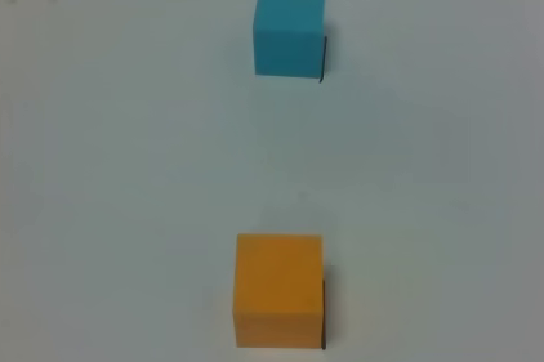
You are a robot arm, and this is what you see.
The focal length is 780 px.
Which way should the gripper move sideways to get away from the blue cube at column 288, row 27, left or right?
[A] right
[B] left
B
Is the gripper located right or left of the orange cube at column 280, row 289 in the camera view?
[A] left
[B] right
A
For reaching the blue cube at column 288, row 27, does the orange cube at column 280, row 289 go up or down in the picture?
[A] up
[B] down
A
Picture the gripper moving 87 cm forward the way it points: would its fingertips end up past the blue cube at column 288, row 27?
[A] No
[B] Yes
B
